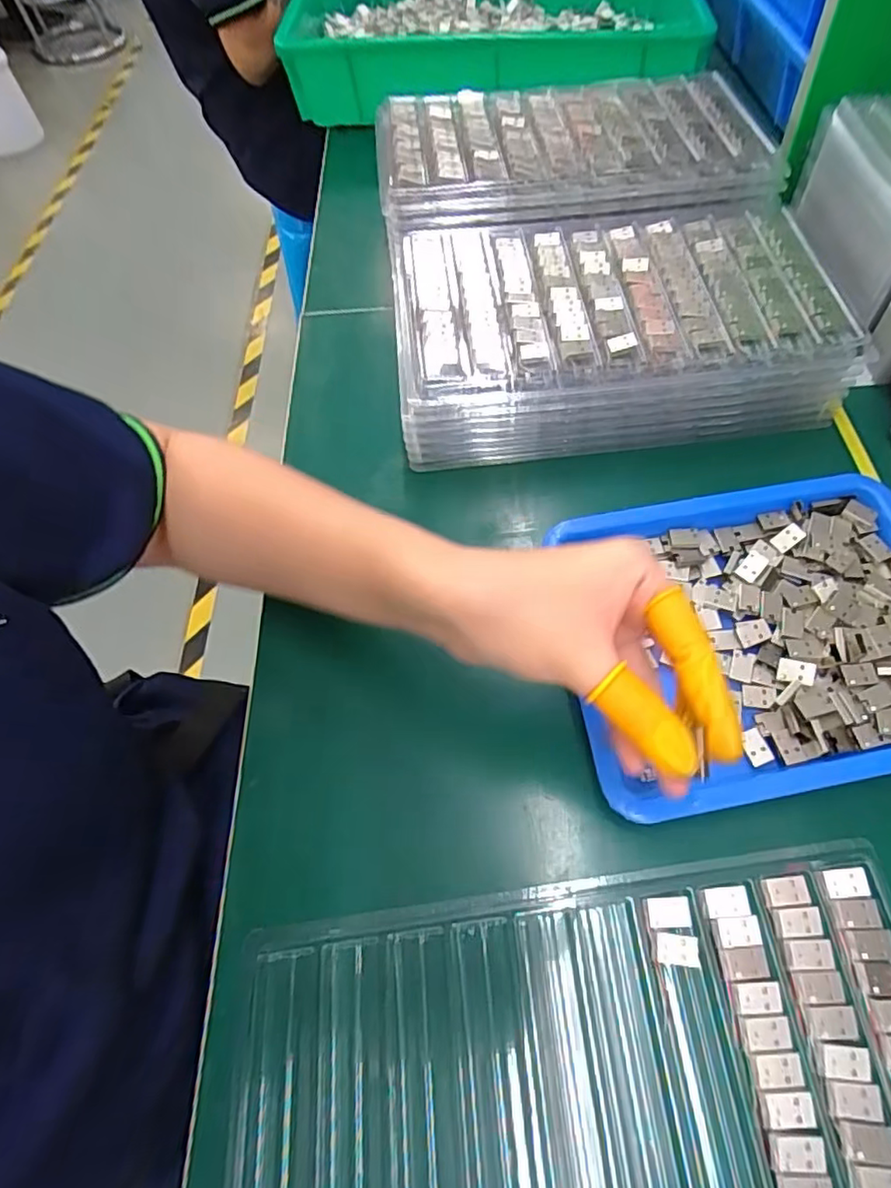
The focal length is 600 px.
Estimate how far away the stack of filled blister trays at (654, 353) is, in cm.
42.1
